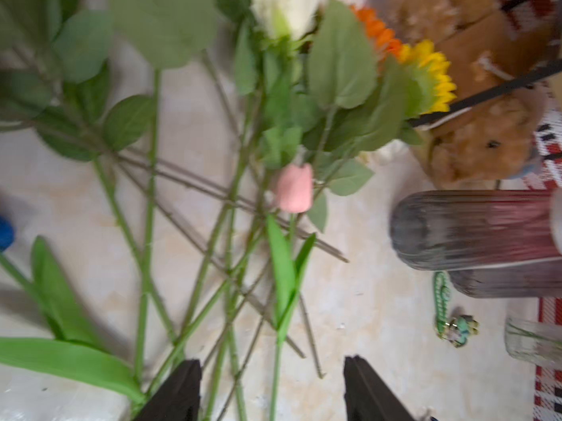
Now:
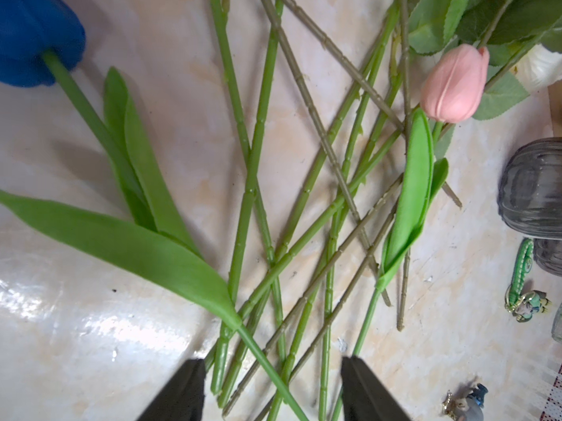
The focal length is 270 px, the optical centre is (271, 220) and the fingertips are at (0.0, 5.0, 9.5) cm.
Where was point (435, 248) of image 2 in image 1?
[339, 299]
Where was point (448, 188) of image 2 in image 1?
[334, 250]
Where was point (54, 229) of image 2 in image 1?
out of view
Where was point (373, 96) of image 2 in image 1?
[241, 206]
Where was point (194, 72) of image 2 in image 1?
[97, 223]
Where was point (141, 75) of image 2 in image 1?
[58, 234]
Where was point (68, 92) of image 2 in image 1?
[0, 265]
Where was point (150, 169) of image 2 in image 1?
[64, 296]
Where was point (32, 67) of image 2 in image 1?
out of view
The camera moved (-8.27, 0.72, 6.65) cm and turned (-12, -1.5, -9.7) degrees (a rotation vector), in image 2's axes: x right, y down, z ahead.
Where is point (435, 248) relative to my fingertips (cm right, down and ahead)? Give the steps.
Match in image 1: (339, 299)
Lens distortion: small
With the camera's turn undone = (339, 299) rotated by (12, 1.5, 9.7) degrees = (334, 251)
Shift in x = 334 - 435 = -101 px
Pixels from centre = 334 - 271 = 63 px
Depth = (focal length · move right - pixels from centre · move ahead) / shift = (270 · (-8.27) - 63 · 6.65) / (-101) = (-2232.9 - 418.95) / (-101) = -2651.85 / (-101) = 26.3 cm
Right of the camera = (x - centre x) · depth / focal length = (435 - 271) · 26.3 / 270 = 16.0 cm
Down from the camera = (y - centre y) · depth / focal length = (248 - 220) · 26.3 / 270 = 2.7 cm
From the fingertips = (right, down, depth) - fingertips = (16.0, 2.7, 26.3) - (0.0, 5.0, 9.5) = (16.0, -2.3, 16.8) cm
If I closed now, would that point be between the fingertips? no
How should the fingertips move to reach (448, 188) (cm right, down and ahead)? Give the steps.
Match in image 1: (334, 250)
Lens distortion: small
With the camera's turn undone = (334, 250) rotated by (12, 1.5, 9.7) degrees = (340, 204)
Shift in x = 340 - 448 = -108 px
Pixels from centre = 340 - 271 = 69 px
Depth = (focal length · move right - pixels from centre · move ahead) / shift = (270 · (-8.27) - 69 · 6.65) / (-108) = (-2232.9 - 458.85) / (-108) = -2691.75 / (-108) = 24.9 cm
Right of the camera ≈ 16.3 cm
Down from the camera ≈ -2.8 cm
From the fingertips = (right, down, depth) - fingertips = (16.3, -2.8, 24.9) - (0.0, 5.0, 9.5) = (16.3, -7.8, 15.4) cm
If I closed now, would that point be between the fingertips? no
